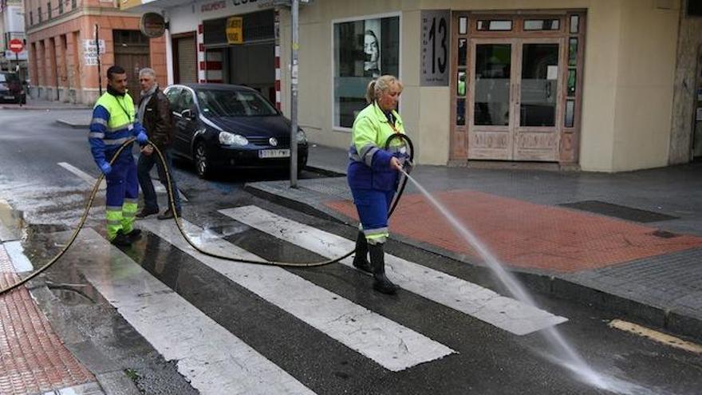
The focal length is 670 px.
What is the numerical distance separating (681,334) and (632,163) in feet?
26.5

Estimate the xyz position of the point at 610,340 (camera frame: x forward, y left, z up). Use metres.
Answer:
(4.86, -1.89, -1.04)

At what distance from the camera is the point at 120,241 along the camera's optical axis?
7355 millimetres

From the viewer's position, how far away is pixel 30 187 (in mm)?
10805

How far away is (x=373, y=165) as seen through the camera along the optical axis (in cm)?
551

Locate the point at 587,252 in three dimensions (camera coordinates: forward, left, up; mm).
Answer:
(6660, -2358, -549)

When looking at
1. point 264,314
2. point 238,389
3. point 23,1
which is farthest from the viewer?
point 23,1

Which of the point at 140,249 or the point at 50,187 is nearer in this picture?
the point at 140,249

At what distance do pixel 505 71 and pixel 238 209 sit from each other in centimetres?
590

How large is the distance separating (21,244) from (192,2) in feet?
50.7

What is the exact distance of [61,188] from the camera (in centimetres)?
1063

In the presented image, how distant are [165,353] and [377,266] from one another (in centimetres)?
206

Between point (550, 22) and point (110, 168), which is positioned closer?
point (110, 168)

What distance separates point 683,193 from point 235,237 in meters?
6.75

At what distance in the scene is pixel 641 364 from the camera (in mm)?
4441

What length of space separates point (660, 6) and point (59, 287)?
11.2m

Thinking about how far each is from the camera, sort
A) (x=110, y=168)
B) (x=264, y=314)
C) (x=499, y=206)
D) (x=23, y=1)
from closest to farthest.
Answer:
(x=264, y=314), (x=110, y=168), (x=499, y=206), (x=23, y=1)

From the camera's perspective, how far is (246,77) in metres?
22.4

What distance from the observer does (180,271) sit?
6457 millimetres

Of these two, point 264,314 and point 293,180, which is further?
point 293,180

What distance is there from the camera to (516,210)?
8.74 meters

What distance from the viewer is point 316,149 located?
15.1 meters

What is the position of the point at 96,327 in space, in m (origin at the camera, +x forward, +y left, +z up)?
(4.99, 1.90, -0.97)
